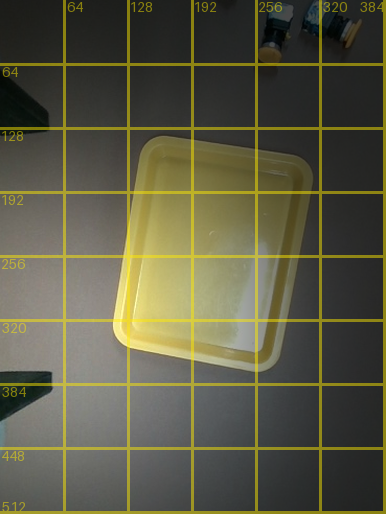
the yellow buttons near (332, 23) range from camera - 0.610 m.
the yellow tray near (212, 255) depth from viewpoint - 0.645 m.
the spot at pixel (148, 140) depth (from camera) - 0.653 m.
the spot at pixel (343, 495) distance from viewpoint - 0.622 m.
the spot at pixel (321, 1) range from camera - 0.609 m.
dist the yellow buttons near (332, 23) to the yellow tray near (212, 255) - 0.384 m.
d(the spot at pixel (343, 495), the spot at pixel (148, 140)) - 0.647 m.
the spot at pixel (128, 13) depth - 0.658 m.
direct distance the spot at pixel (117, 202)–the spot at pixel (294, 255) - 0.290 m.
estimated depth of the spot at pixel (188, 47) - 0.651 m.
